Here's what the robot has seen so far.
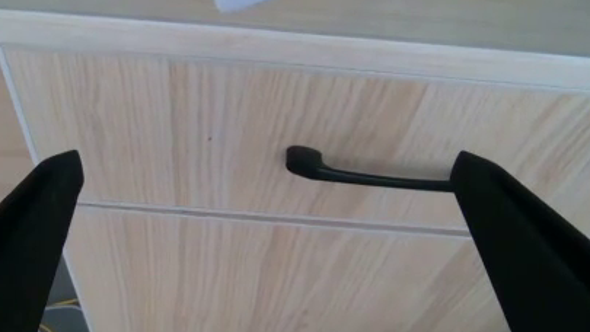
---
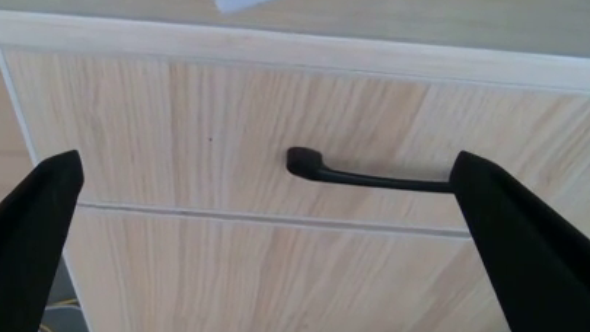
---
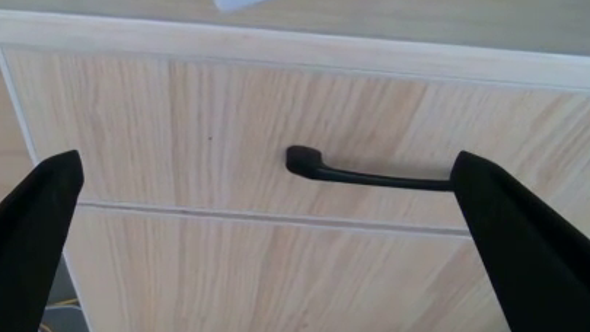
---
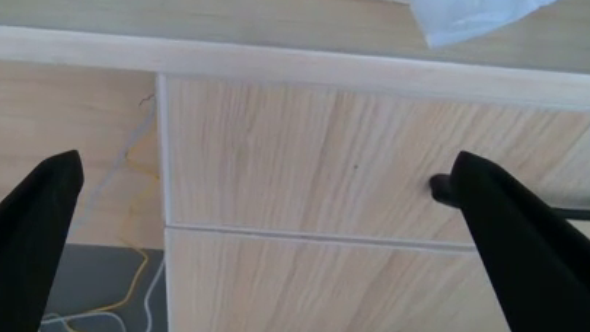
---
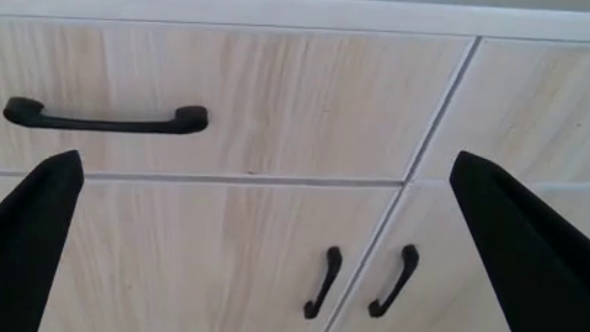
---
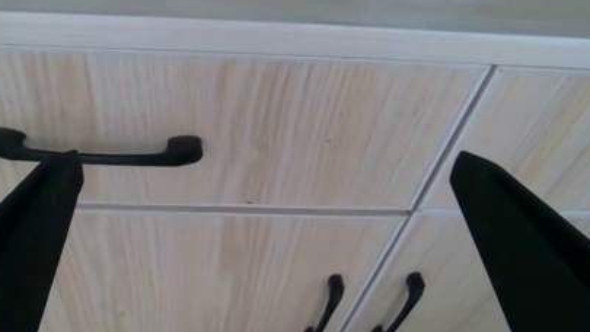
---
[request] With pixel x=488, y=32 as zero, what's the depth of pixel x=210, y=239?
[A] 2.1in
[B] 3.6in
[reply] B
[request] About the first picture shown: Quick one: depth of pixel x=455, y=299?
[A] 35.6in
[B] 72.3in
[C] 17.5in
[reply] C
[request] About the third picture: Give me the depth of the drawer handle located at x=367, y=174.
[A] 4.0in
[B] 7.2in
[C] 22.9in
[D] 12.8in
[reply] D
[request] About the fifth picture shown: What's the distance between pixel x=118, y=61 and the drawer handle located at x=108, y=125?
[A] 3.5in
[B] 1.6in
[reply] B
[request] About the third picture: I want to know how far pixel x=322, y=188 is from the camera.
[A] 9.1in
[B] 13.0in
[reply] B
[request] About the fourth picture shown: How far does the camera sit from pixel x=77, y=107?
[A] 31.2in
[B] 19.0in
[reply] A
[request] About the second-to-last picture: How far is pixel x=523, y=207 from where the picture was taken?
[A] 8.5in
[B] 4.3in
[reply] B
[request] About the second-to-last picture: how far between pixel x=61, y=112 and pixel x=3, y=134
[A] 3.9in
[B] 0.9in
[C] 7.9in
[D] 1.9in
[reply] D
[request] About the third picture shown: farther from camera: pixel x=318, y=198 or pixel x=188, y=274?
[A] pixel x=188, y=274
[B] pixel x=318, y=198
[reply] A
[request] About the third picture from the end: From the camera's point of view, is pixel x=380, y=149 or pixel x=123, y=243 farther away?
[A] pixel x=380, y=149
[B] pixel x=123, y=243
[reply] B
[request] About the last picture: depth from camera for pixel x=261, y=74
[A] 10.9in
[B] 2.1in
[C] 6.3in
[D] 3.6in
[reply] A
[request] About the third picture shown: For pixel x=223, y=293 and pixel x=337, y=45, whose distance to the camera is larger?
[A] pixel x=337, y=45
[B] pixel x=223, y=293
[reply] B
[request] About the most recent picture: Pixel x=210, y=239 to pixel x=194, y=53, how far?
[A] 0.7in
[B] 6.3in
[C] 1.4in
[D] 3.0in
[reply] B
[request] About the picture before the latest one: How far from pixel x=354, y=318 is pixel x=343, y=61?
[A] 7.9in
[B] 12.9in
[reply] B
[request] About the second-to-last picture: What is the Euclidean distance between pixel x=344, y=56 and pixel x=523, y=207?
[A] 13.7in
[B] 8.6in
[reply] B
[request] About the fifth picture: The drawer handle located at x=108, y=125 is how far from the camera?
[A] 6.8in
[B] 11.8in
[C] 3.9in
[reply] B
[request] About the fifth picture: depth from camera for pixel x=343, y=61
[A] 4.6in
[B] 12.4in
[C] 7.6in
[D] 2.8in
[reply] B
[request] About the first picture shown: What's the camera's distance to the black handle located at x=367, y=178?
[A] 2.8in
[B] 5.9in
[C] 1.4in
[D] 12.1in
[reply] D
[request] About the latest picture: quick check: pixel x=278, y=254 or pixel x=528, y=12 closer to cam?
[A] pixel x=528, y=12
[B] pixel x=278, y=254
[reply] A
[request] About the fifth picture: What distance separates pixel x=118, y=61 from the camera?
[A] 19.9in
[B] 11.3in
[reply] B
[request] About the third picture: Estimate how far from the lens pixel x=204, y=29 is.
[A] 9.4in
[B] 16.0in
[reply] A
